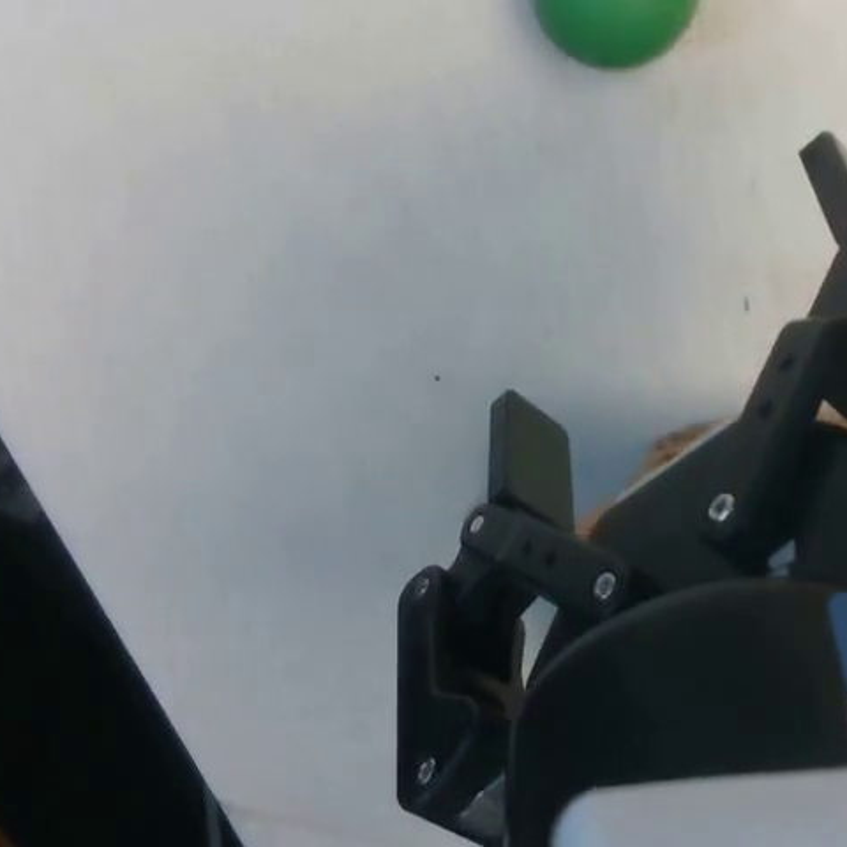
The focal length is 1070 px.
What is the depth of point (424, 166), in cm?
33.9
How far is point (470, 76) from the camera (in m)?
0.32
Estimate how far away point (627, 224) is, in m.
0.34
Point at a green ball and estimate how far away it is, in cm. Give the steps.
Position in the image: (604, 34)
Edges: (547, 34), (680, 34)
Apparent size = 680 - 547 = 133 px
True size ≈ 3.4 cm
Depth = focal length · true size / apparent size = 1070 · 3.4 / 133 = 27.4 cm
